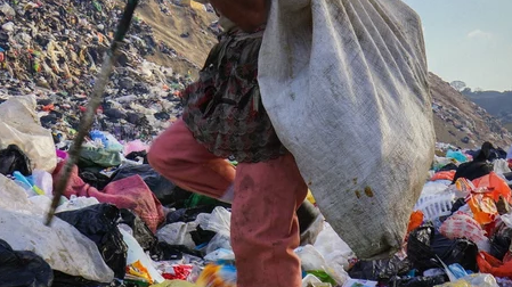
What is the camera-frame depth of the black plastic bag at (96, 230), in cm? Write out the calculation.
Opposite edges: (59, 211), (123, 277)
True span across the view: about 36.6 cm
Span in pixels = sqrt((123 - 59)^2 + (277 - 211)^2) = 92 px
Focal length: about 630 px
Distance from the camera = focal length * true span / span in pixels = 630 * 36.6 / 92 = 250.6 cm
